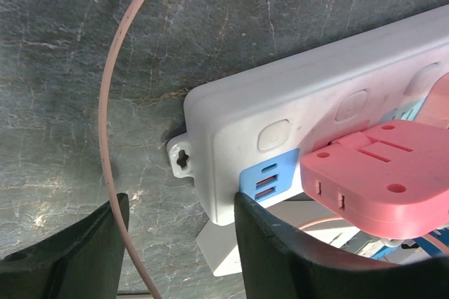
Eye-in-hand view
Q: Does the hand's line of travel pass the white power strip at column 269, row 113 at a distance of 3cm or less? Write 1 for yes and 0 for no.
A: 0
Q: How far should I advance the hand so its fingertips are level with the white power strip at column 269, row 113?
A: The along-axis distance from the fingertips to the white power strip at column 269, row 113 works out to 0.6cm.
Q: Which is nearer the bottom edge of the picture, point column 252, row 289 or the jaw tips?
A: Point column 252, row 289 is nearer the bottom of the picture than the jaw tips.
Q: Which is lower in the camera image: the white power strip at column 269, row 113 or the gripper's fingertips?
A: In the camera image, the gripper's fingertips appear lower than the white power strip at column 269, row 113.
